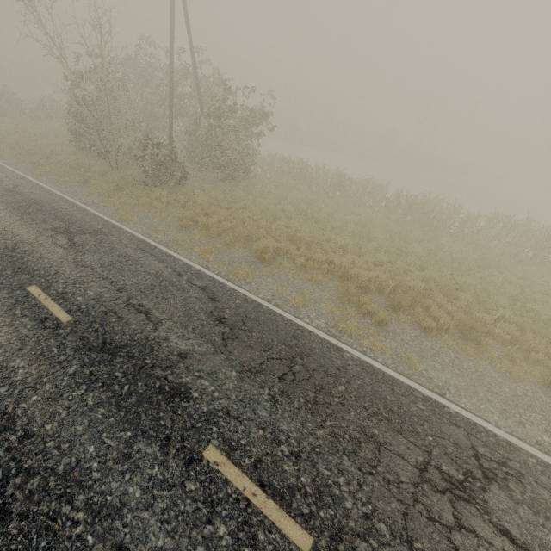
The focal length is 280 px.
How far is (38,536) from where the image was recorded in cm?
307

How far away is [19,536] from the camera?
10.0 feet

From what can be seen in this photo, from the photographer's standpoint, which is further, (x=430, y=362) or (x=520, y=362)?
(x=520, y=362)

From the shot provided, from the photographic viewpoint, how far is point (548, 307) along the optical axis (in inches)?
379

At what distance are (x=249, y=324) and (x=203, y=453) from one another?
3.00 meters

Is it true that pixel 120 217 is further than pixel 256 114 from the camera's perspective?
No

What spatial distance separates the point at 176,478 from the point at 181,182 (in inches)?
606

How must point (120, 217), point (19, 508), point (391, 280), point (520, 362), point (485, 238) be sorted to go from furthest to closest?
point (485, 238) > point (120, 217) > point (391, 280) > point (520, 362) > point (19, 508)

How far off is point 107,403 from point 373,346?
571 cm

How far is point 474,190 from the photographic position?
34.0 metres

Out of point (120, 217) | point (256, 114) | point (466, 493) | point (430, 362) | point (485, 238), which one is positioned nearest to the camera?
point (466, 493)

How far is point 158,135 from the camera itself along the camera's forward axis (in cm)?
1460

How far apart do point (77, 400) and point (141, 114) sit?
24.2 metres

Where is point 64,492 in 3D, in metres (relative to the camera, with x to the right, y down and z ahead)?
(-2.62, 2.69, 3.42)

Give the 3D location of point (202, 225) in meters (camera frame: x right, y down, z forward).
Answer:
(-3.04, -2.11, 11.52)

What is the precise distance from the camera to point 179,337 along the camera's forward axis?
586 centimetres

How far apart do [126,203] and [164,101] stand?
12.3m

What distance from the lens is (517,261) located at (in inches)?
525

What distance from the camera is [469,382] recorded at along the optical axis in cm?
633

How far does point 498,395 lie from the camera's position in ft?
20.1

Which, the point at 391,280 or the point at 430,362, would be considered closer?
the point at 430,362

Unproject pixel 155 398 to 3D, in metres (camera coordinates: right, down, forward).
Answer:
(-2.01, 2.05, 4.61)
